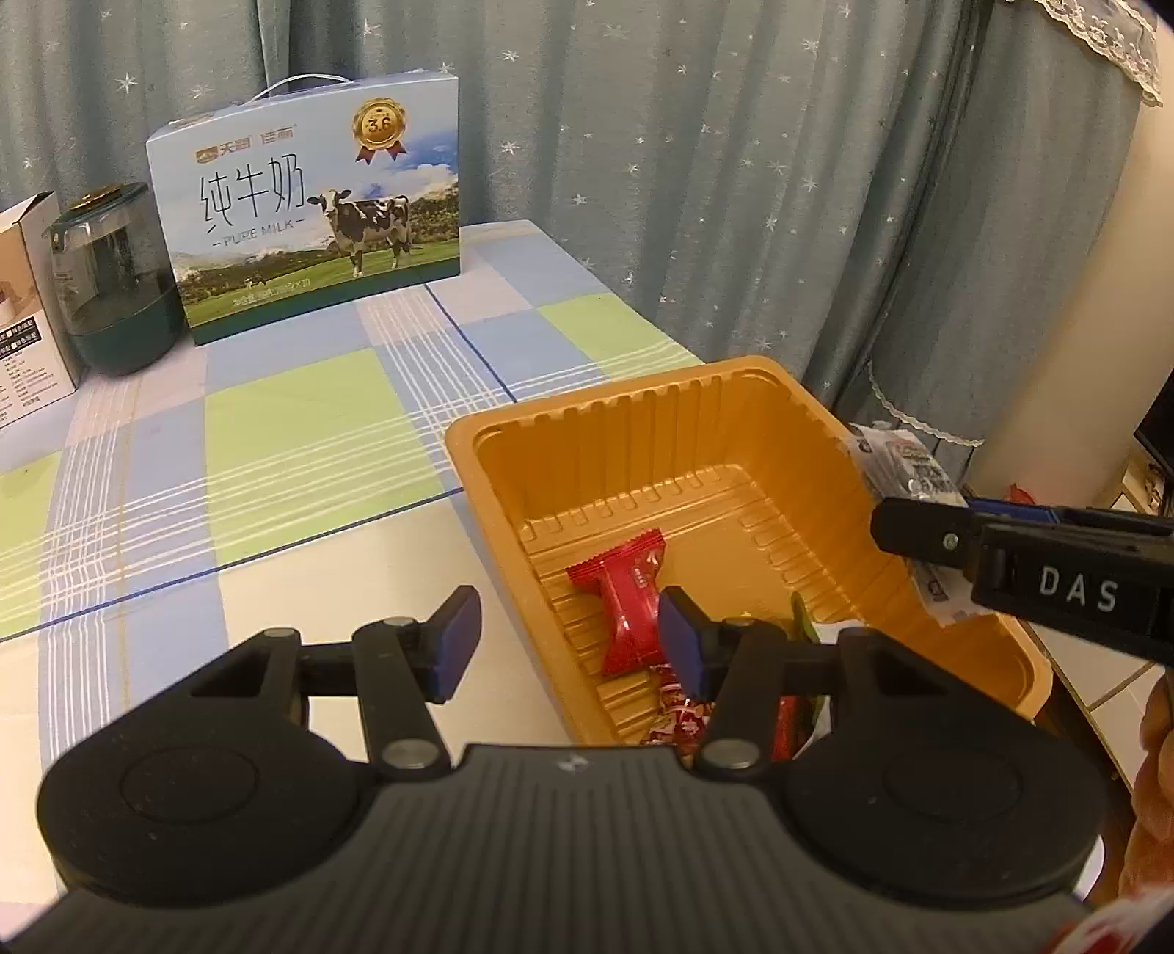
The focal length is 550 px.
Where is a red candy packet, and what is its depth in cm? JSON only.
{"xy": [621, 574], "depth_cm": 25.4}
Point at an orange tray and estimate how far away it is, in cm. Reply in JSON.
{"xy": [723, 455], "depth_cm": 35.2}
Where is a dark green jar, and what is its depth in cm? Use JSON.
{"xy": [128, 253], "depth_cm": 32.9}
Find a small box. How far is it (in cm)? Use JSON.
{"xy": [295, 203], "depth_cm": 38.6}
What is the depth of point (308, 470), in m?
0.32
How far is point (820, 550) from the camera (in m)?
0.30
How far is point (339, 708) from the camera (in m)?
0.22
